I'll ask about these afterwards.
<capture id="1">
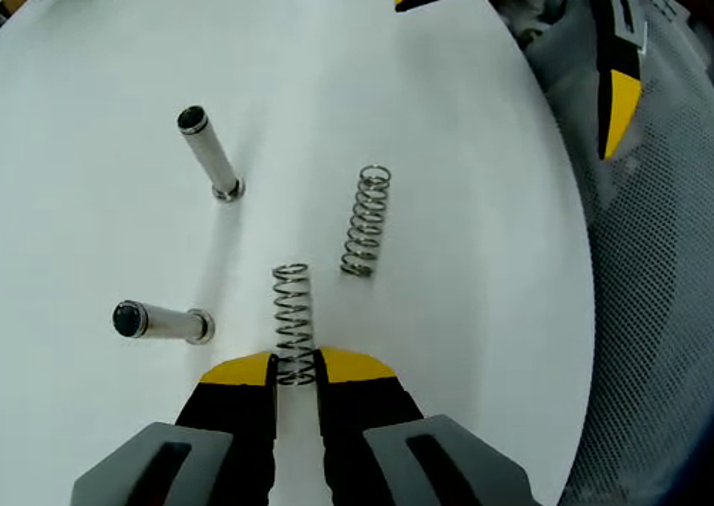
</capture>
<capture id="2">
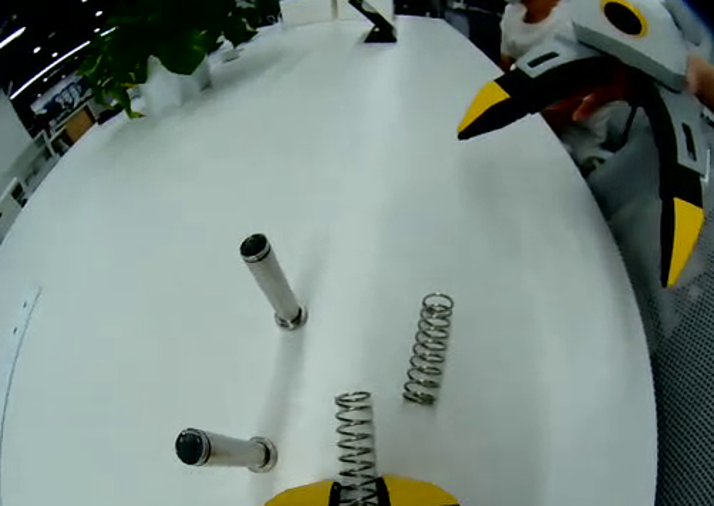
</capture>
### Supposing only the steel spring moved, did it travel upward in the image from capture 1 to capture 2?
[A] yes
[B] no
B

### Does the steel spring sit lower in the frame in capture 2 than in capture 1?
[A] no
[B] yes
B

